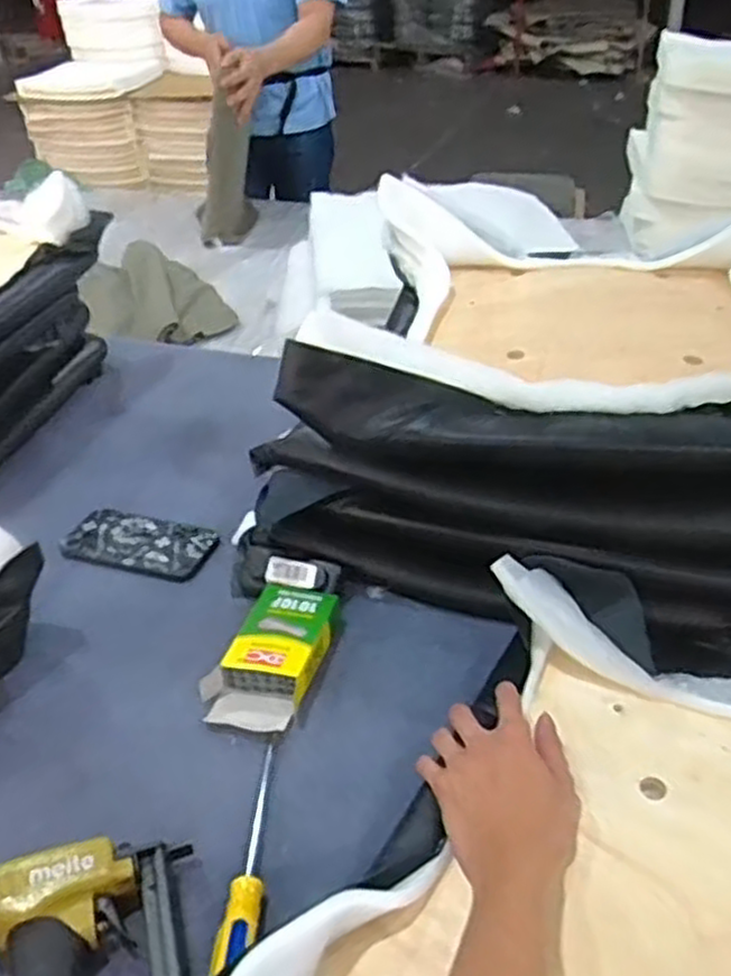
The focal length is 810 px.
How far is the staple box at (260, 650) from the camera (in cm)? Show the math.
Edge pixels: (303, 589), (232, 728)
Physical size ≈ 14.5 cm
Size in pixels = √((303 - 232)² + (728 - 589)²) = 156 px
Distance = focal length × physical size / size in pixels = 810 × 14.5 / 156 = 75.3 cm
